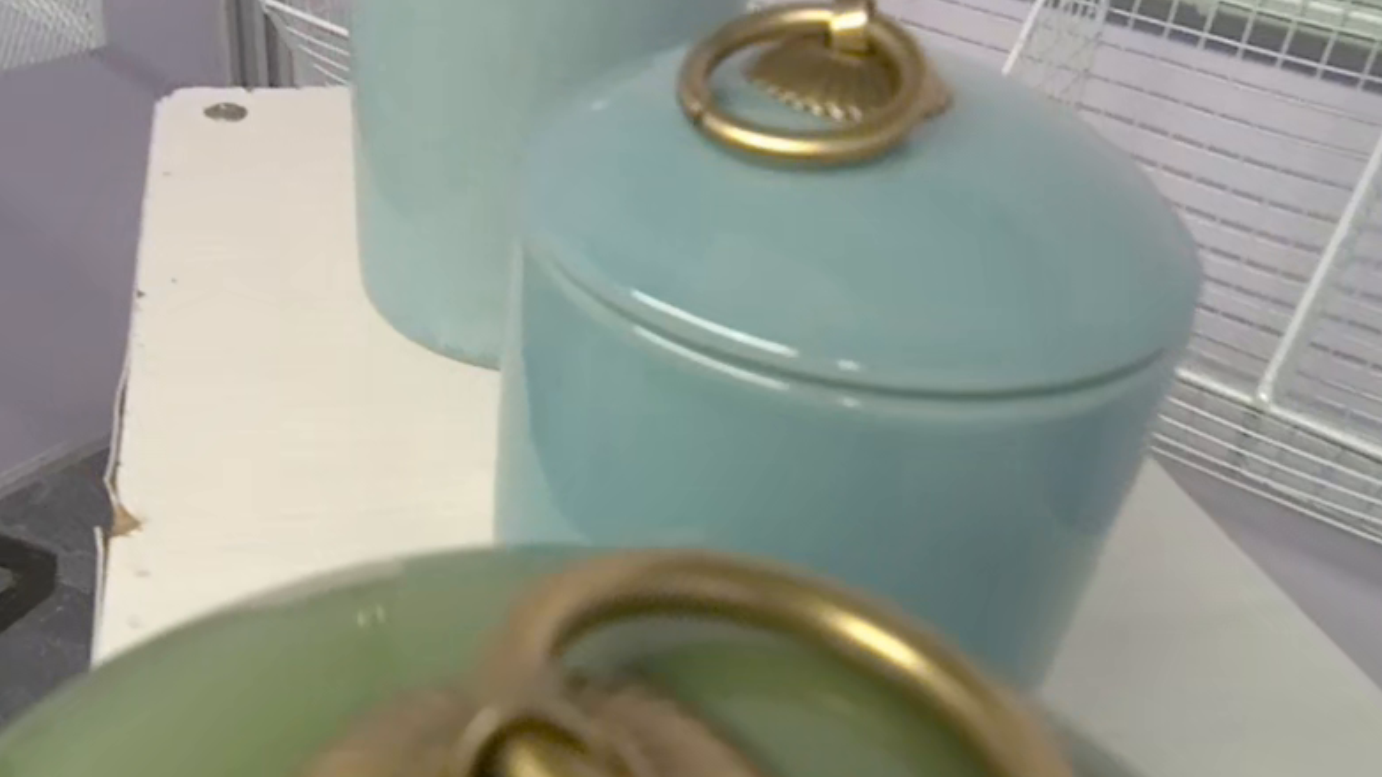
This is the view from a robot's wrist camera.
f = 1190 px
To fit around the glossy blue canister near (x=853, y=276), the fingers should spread 2.5 inches.
